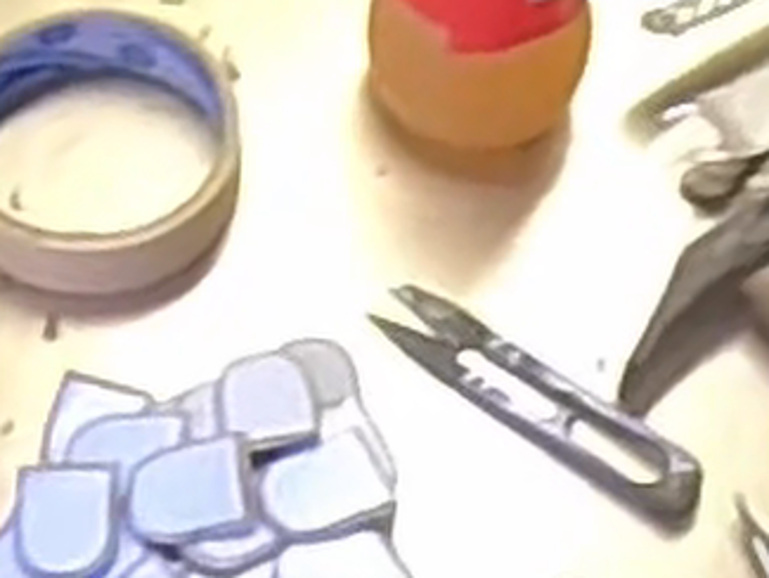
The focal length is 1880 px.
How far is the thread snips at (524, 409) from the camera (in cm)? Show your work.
Opposite edges: (371, 315), (693, 519)
True span ≈ 10.4 cm
Span in the image = √((693 − 371)² + (519 − 315)²) = 381 px
Distance = focal length × true span ÷ span in the image = 1880 × 10.4 ÷ 381 = 51.3 cm
